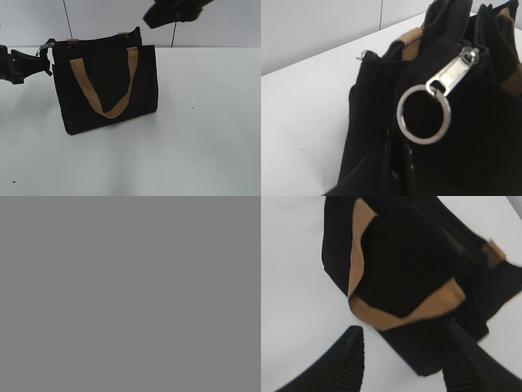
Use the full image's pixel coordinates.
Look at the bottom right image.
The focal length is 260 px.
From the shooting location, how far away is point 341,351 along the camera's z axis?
94 millimetres

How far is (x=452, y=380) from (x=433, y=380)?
0.321 metres

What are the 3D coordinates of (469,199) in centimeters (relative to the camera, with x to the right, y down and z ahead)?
(16.0, -19.4, 53.8)

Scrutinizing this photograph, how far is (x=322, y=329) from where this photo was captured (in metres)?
0.417

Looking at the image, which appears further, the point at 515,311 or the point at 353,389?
the point at 515,311

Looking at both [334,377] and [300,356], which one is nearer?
[334,377]

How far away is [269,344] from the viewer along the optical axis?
0.402m

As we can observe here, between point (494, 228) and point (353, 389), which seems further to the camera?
point (494, 228)

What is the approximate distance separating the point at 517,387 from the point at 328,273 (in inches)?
15.70

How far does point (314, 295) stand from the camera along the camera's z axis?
43.3 centimetres

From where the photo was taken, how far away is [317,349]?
0.407 metres

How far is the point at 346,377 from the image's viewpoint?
90 mm

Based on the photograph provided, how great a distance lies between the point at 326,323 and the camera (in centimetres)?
42.1

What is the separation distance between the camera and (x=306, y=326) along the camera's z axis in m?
0.416

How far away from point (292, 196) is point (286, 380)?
1.034ft

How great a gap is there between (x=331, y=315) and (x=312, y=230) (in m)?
0.157

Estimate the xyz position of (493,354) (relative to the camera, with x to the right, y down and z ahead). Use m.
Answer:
(0.169, 0.101, 0.432)
